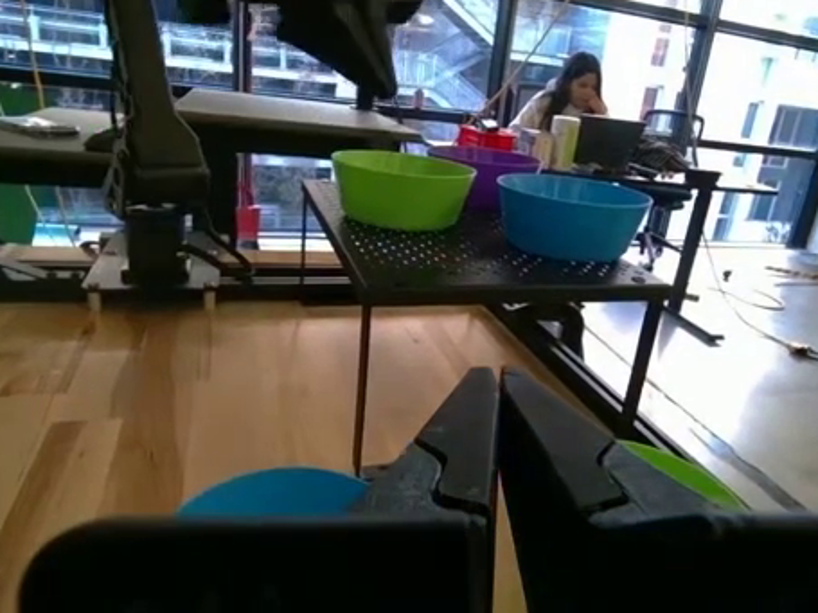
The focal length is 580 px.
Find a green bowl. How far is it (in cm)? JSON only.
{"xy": [405, 191], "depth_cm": 44.2}
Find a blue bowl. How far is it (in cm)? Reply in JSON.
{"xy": [572, 216], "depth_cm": 41.4}
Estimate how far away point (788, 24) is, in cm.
413.4
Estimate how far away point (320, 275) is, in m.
0.693
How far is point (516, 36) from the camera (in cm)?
348.9
